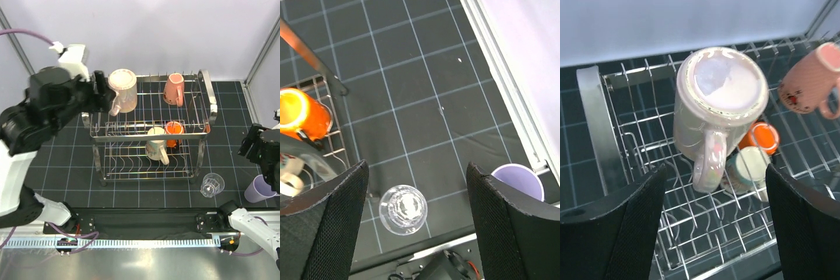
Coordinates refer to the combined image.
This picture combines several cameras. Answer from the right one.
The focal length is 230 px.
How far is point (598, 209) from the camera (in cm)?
7.7
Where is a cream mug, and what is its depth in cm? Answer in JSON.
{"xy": [750, 169], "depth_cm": 46.5}
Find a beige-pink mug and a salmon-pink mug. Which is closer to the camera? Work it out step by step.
Beige-pink mug: pixel (720, 99), depth: about 19.4 cm
Salmon-pink mug: pixel (813, 81), depth: about 30.0 cm
Compare the depths: 19.4 < 30.0
Closer: beige-pink mug
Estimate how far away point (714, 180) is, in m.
0.21
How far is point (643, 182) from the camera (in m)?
0.11
